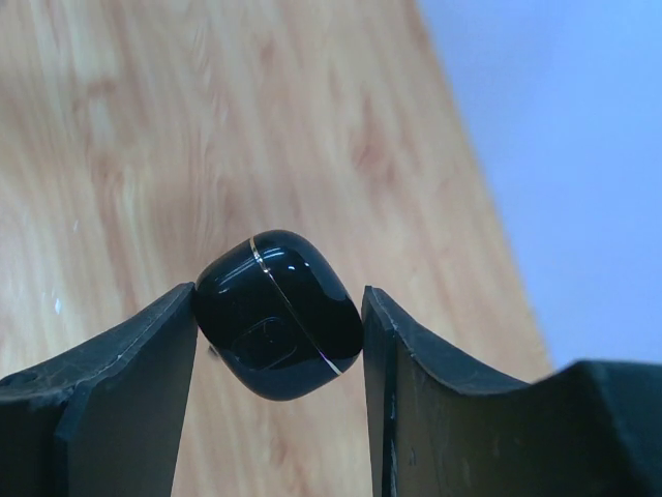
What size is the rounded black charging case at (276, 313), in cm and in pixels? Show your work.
True size ≈ 5.0 cm
Opposite edges: (232, 248), (323, 384)
Size in pixels = √((323 − 232)² + (384 − 248)²) = 164 px
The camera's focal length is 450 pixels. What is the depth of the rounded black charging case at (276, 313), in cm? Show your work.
Depth = focal length × true size / size in pixels = 450 × 5.0 / 164 = 13.7 cm
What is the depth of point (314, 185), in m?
0.47
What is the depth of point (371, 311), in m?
0.12
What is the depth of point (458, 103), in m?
0.57
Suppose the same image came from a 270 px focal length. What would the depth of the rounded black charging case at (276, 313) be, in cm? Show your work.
Depth = focal length × true size / size in pixels = 270 × 5.0 / 164 = 8.2 cm
